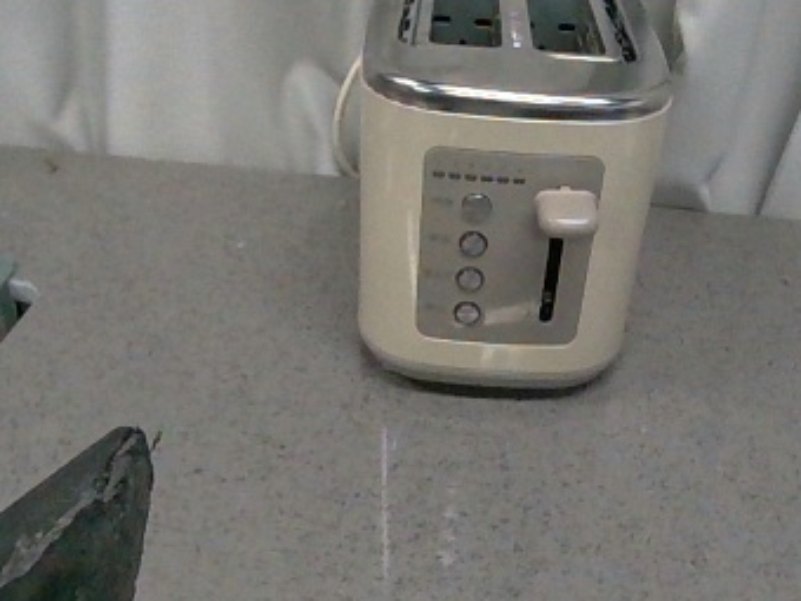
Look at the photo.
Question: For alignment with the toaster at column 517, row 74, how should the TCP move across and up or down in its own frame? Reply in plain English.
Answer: It's 2.4 cm to the right and 6.4 cm down.

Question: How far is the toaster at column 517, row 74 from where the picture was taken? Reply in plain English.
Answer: Depth: 43.3 cm.

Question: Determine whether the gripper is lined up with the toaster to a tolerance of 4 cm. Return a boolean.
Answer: false

